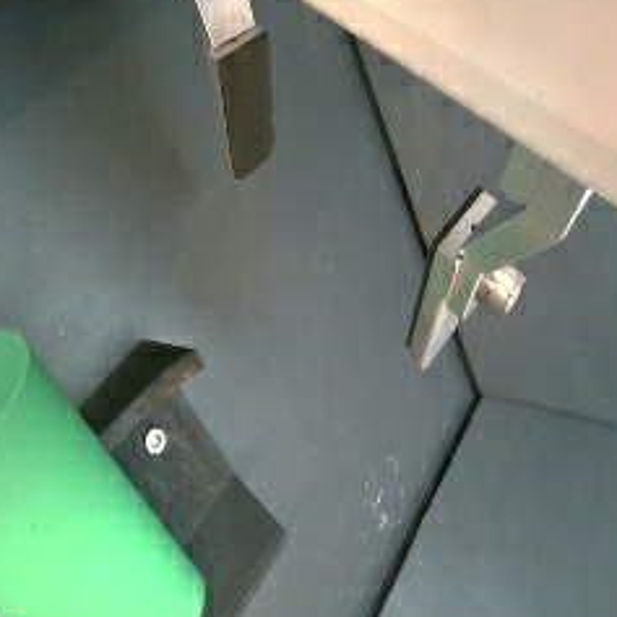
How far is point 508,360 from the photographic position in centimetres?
36.4

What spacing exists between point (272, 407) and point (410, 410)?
5.22 inches

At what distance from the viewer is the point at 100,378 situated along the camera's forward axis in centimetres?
20.0

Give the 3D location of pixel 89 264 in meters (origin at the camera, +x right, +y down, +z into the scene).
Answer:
(-0.106, -0.016, 0.197)

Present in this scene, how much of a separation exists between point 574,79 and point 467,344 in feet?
1.039

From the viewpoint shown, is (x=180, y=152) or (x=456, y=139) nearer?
(x=180, y=152)

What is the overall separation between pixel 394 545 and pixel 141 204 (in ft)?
0.869

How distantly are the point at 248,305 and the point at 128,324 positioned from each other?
0.069 metres

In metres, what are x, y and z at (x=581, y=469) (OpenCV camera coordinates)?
(0.243, 0.108, 0.355)

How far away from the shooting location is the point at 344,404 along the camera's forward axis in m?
0.292

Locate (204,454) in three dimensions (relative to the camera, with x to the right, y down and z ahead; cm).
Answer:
(-5.7, 6.0, 22.3)

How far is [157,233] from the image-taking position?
217 millimetres

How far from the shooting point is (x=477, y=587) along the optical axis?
310 millimetres

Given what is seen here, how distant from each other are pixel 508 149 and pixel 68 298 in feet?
0.985

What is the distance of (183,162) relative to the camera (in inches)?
8.86

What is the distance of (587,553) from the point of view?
1.068ft

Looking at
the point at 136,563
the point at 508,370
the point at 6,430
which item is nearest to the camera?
the point at 6,430

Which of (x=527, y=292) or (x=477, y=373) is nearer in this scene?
(x=527, y=292)

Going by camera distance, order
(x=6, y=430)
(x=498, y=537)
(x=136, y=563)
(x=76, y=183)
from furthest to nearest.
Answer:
(x=498, y=537), (x=76, y=183), (x=136, y=563), (x=6, y=430)

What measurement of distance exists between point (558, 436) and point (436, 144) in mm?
232

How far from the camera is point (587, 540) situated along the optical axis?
1.082 feet

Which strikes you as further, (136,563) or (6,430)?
(136,563)

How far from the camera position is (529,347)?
358 millimetres
